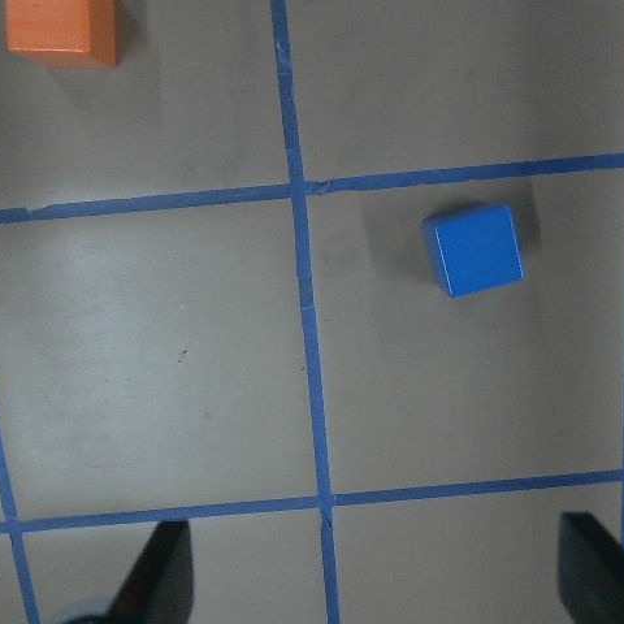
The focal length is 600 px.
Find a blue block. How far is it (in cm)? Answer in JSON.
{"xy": [472, 241], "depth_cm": 38.1}
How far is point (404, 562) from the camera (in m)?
0.484
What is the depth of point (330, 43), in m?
0.403
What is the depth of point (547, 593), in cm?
49.2
